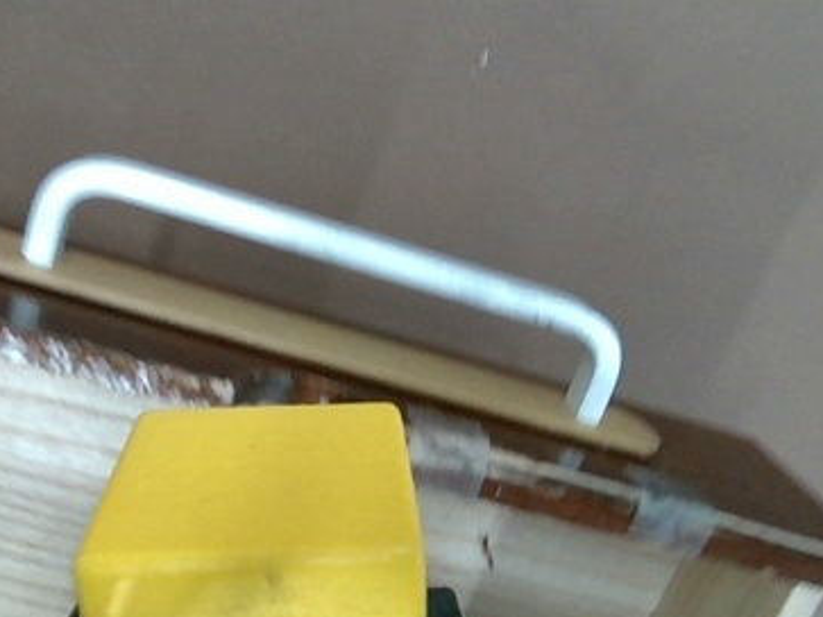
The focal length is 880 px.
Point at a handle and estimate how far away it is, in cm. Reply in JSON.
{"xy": [320, 250], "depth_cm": 23.2}
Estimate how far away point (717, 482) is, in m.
0.243
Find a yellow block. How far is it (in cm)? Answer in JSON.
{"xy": [252, 613], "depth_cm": 12.0}
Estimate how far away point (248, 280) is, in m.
0.385
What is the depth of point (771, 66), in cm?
36.0
